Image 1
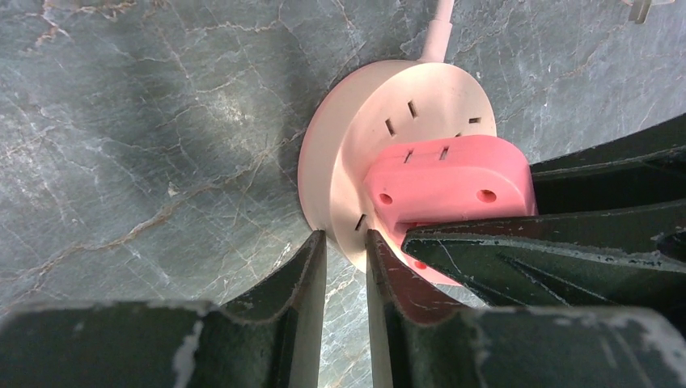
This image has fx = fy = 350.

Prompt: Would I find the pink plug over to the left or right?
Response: right

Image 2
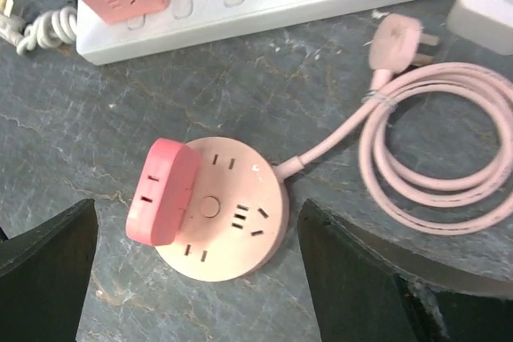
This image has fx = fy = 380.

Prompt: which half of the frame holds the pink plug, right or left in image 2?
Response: left

